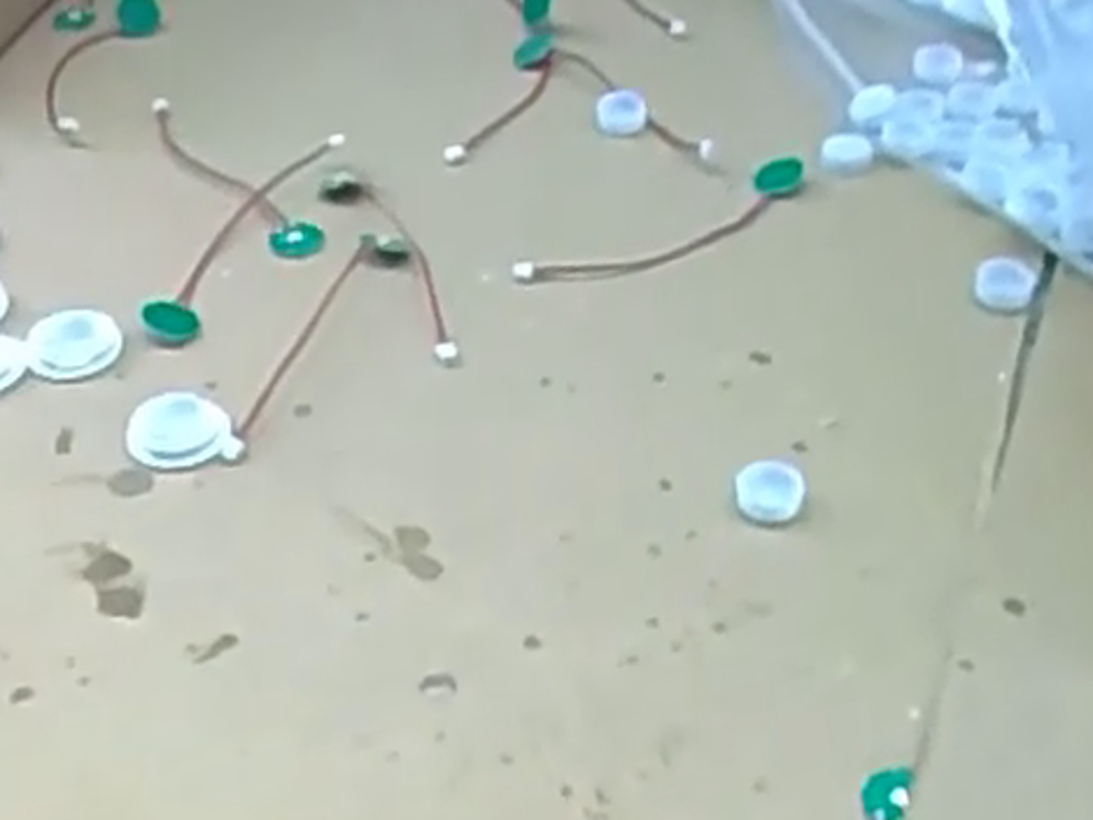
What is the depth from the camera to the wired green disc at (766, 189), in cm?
44.8
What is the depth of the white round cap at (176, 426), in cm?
38.9
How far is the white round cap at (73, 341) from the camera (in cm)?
41.6
